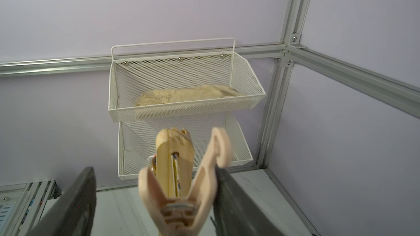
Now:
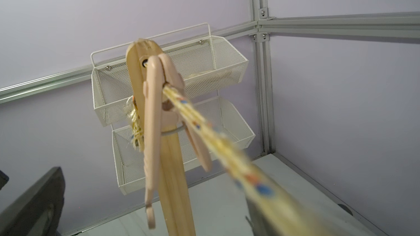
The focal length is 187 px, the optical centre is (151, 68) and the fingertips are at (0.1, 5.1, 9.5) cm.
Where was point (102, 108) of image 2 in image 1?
[116, 110]
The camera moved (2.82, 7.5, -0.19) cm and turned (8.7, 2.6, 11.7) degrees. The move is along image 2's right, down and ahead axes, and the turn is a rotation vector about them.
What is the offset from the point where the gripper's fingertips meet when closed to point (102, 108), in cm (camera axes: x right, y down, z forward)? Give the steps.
Same point in image 1: (116, 110)
Lens distortion: small
Without the rotation = (116, 110) rotated by (-8.7, -2.6, -11.7) degrees = (118, 149)
Disparity in y = 149 − 108 = 41 px
Pixels from centre = 149 − 68 = 81 px
Depth = (focal length × move down − pixels from centre × move ahead) / disparity = (187 × 7.5 − 81 × (-0.19)) / 41 = (1402.5 − (-15.39)) / 41 = 1417.89 / 41 = 34.6 cm
Right of the camera ≈ -9.0 cm
Down from the camera ≈ 6.9 cm
Offset = (right, down, depth) − fingertips = (-9.0, 6.9, 34.6) − (0.1, 5.1, 9.5) = (-9.1, 1.8, 25.1) cm
Between the fingers? no
